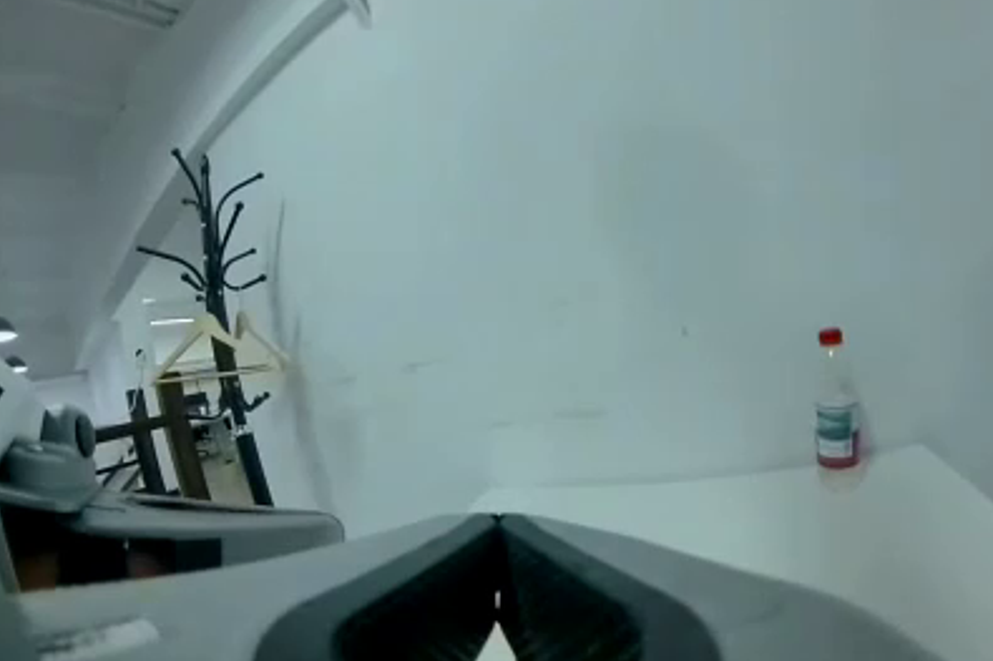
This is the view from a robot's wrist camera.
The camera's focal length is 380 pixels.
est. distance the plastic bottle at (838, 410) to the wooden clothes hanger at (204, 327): 1302 millimeters.
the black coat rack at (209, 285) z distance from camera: 898 millimeters.
